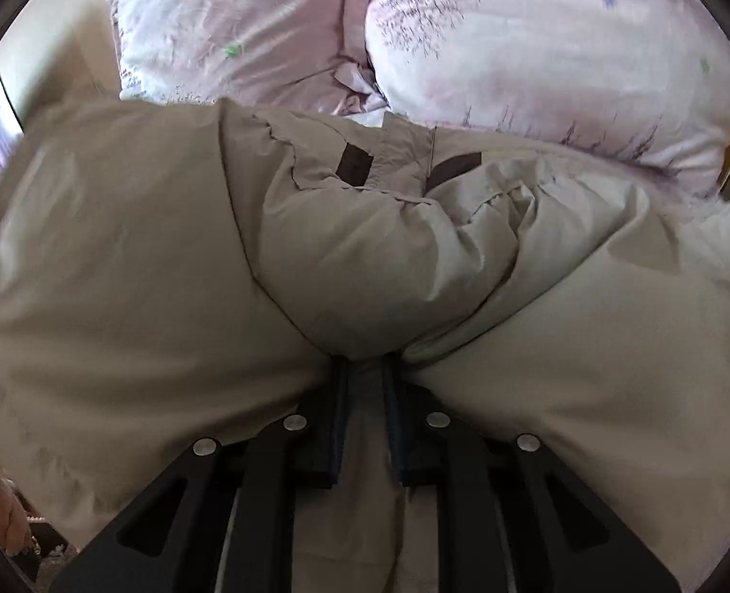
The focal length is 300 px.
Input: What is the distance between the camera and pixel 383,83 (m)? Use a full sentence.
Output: The estimated depth of pixel 383,83 from the camera is 0.26 metres.
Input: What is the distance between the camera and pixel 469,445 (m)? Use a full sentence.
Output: The estimated depth of pixel 469,445 from the camera is 0.07 metres.
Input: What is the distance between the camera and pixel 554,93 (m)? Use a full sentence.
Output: The estimated depth of pixel 554,93 from the camera is 0.19 metres.
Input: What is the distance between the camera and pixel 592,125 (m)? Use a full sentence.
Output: The estimated depth of pixel 592,125 from the camera is 0.19 metres.
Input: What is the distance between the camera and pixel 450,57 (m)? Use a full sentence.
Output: The estimated depth of pixel 450,57 from the camera is 0.21 metres.
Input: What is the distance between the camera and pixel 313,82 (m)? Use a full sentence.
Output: The estimated depth of pixel 313,82 from the camera is 0.31 metres.
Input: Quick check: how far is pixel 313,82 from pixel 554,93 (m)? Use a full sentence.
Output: Between pixel 313,82 and pixel 554,93, the distance is 0.29 metres.
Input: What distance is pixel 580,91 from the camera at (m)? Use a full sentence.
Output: The distance between the lens and pixel 580,91 is 0.17 metres.
